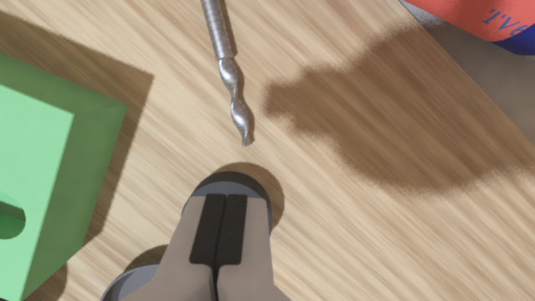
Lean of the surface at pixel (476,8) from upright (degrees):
24
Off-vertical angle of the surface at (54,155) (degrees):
90
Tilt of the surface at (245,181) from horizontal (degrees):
89
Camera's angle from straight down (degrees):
13
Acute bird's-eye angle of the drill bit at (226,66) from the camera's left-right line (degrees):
76
